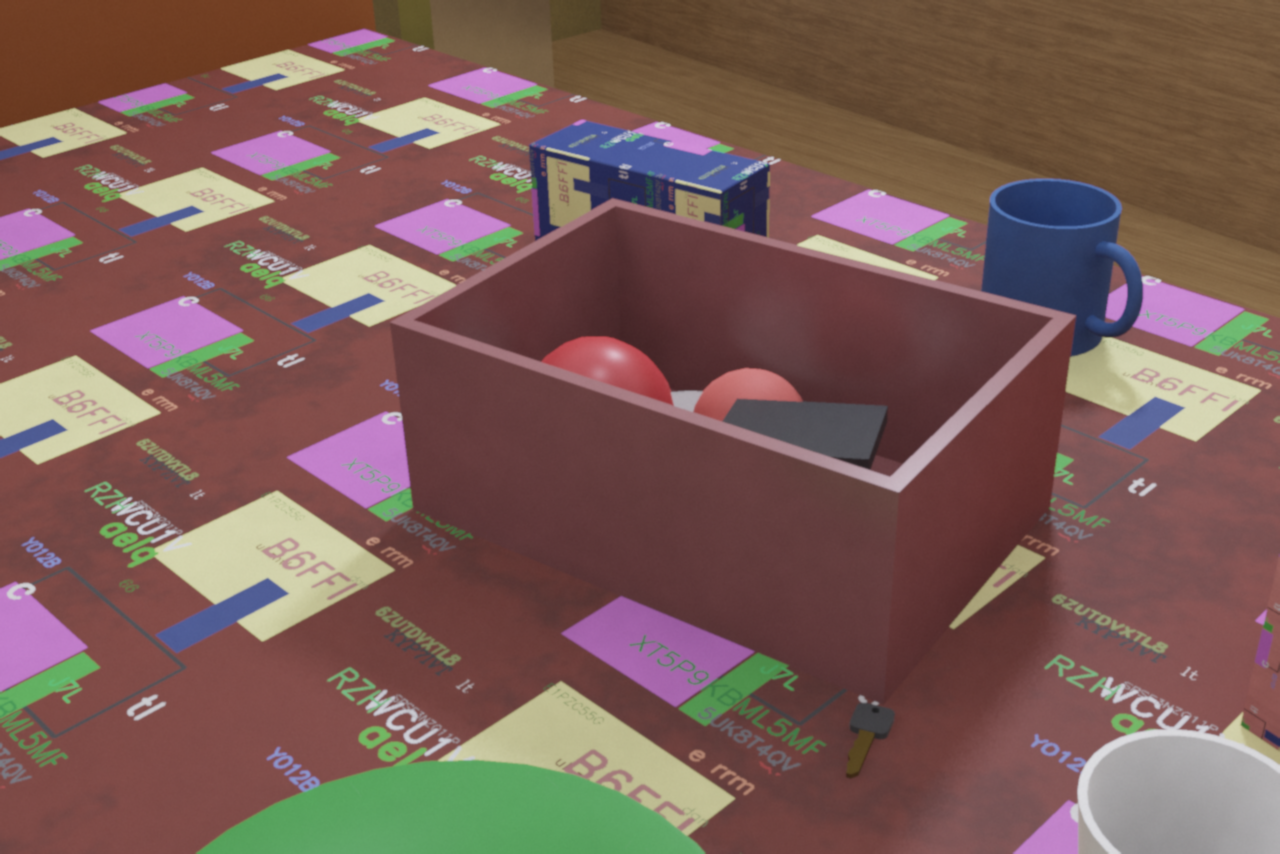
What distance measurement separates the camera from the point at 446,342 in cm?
79.4

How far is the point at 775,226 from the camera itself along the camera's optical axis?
1.206 metres

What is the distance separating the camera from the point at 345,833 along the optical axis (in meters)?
0.646

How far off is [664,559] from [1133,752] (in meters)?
0.277

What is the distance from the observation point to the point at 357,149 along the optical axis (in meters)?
1.377

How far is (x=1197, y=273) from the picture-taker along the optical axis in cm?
315.4

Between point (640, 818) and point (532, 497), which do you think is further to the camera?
point (532, 497)

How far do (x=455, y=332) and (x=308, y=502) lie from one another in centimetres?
13.6

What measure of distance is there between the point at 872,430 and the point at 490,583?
0.710ft

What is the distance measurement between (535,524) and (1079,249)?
40.3 centimetres

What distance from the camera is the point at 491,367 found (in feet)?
2.565

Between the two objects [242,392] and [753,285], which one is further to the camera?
[242,392]

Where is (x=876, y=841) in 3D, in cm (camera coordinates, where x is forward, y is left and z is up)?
(65.0, -10.0, -17.6)

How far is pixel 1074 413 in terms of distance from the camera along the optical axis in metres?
0.949

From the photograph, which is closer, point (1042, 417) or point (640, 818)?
point (640, 818)

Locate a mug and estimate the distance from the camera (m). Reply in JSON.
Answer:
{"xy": [1061, 254], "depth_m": 0.971}

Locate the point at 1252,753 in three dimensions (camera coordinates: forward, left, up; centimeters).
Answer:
(54.2, -21.7, -11.5)

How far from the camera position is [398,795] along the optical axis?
0.662 m
